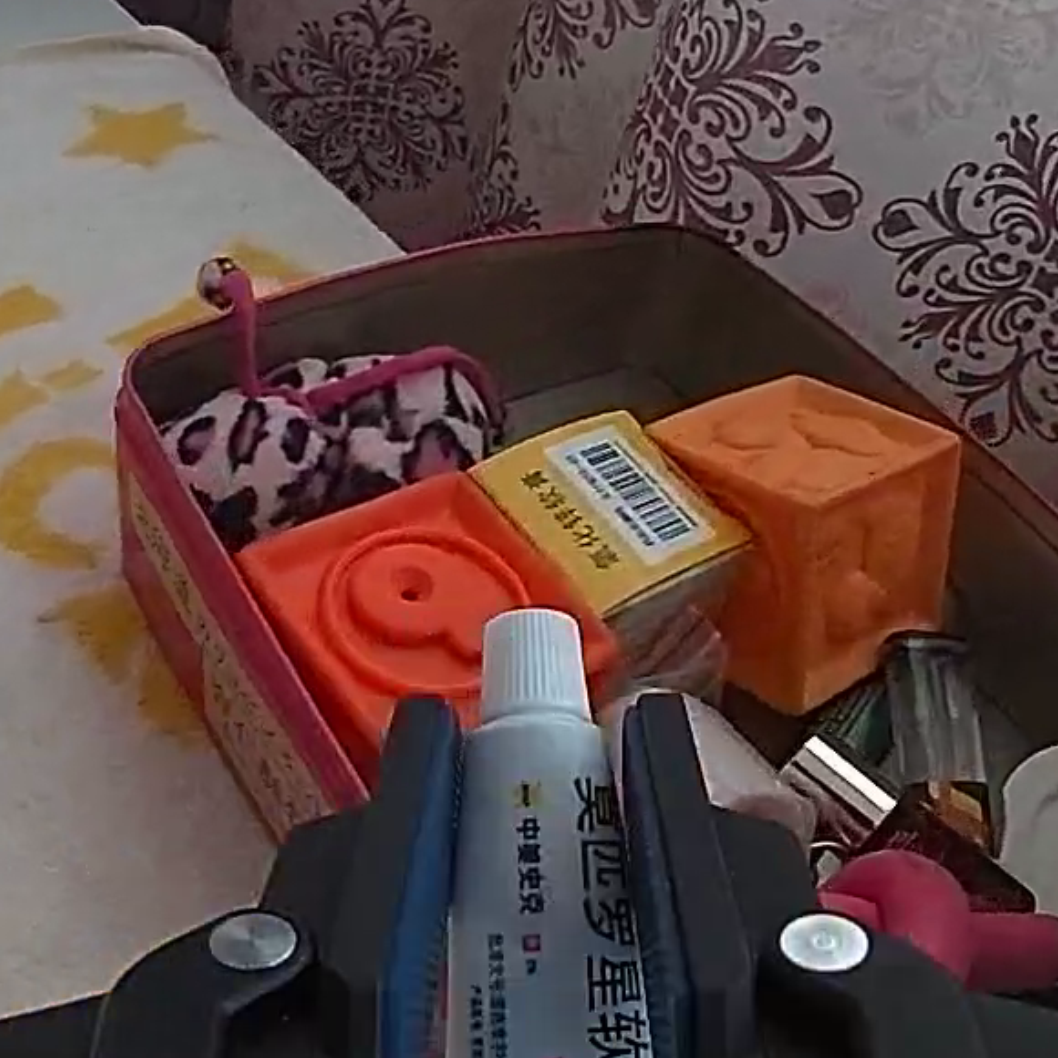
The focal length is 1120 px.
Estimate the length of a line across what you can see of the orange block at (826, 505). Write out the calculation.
True span ≈ 7.1 cm
Endpoints: (787, 378), (875, 660)
Span in the image = √((875 − 787)² + (660 − 378)²) = 295 px
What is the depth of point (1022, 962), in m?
0.17
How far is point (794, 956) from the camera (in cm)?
7.7
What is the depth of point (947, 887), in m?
0.17
